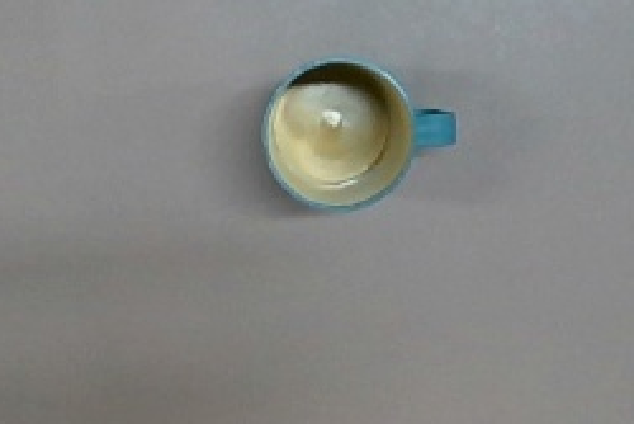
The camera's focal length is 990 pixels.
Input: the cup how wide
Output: 0.092 metres
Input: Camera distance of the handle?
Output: 0.591 metres
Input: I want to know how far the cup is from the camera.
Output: 0.613 metres
